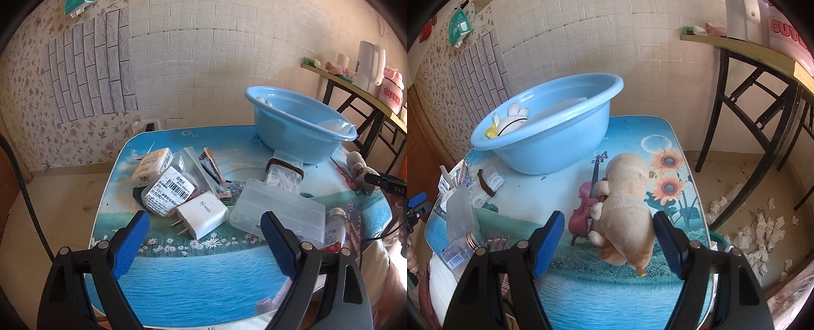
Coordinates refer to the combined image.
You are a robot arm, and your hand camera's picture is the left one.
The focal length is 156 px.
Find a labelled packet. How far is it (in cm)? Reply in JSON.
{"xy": [168, 192], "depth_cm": 16.2}
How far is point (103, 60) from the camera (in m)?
0.51
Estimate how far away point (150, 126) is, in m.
0.78
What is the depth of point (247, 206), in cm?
15.5
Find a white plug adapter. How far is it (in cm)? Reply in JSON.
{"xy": [203, 214], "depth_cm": 15.4}
